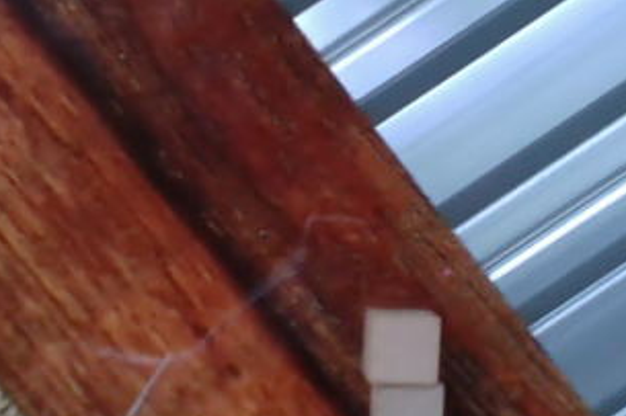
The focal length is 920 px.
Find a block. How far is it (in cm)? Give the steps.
Location: (403, 330)
Endpoints: (364, 347), (440, 347)
Size in the image = 440 − 364 = 76 px
Real size ≈ 2.2 cm
Distance = focal length × real size / size in the image = 920 × 2.2 / 76 = 26.6 cm
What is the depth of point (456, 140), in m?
0.28
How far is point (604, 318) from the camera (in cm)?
28.9
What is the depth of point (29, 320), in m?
0.27
